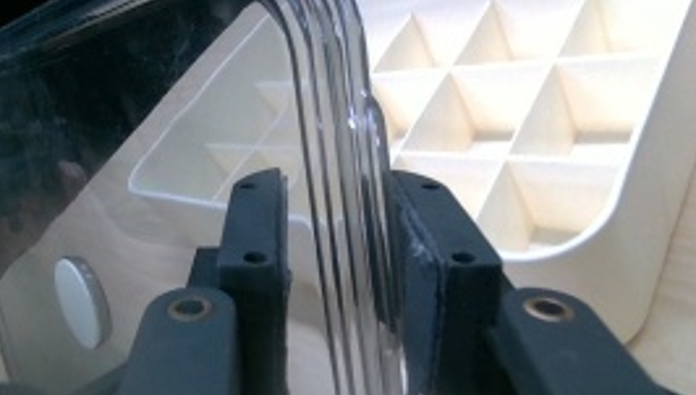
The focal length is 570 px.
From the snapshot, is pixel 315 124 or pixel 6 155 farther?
pixel 6 155

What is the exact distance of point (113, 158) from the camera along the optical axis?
0.684 feet

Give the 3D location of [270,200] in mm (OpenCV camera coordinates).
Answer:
(-13, 0, 95)

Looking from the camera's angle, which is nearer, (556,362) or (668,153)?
(556,362)

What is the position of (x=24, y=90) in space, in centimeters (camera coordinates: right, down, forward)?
(-13.5, -4.5, 22.3)

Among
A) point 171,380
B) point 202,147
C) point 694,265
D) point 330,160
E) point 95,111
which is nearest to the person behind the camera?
point 171,380

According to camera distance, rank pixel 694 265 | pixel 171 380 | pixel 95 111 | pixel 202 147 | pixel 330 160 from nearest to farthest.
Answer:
pixel 171 380
pixel 330 160
pixel 202 147
pixel 95 111
pixel 694 265

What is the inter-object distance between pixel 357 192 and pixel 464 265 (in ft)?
0.087

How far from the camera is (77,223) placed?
232mm

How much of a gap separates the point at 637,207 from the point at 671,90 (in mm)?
48

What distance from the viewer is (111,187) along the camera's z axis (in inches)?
8.45

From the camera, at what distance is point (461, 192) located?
0.901ft

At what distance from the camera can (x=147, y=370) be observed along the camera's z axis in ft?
0.193

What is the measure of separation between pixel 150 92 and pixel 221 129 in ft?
0.106

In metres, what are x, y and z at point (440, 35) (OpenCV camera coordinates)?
(0.060, -0.107, 0.380)

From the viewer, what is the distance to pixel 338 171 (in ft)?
0.320

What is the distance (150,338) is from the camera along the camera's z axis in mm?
64

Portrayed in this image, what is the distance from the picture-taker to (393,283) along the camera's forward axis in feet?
0.321

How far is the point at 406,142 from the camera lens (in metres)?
0.290

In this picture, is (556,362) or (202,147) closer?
(556,362)

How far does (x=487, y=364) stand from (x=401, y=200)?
30 mm

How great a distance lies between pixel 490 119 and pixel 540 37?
0.200 ft
